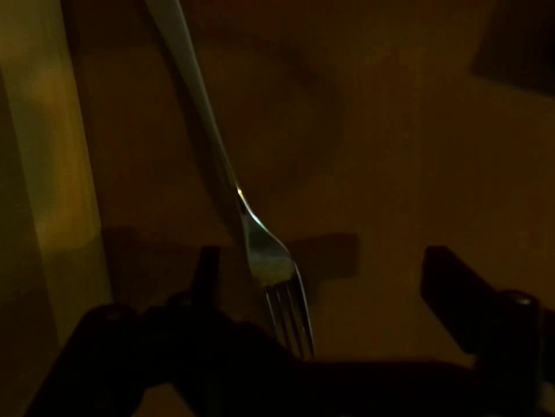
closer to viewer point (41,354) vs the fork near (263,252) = Point (41,354).
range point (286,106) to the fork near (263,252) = 67 millimetres.
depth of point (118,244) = 211 millimetres.
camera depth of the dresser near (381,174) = 185 millimetres.
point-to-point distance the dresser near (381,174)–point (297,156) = 36 millimetres.
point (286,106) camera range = 182 millimetres.
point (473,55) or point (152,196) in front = Point (473,55).
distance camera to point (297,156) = 187 millimetres.
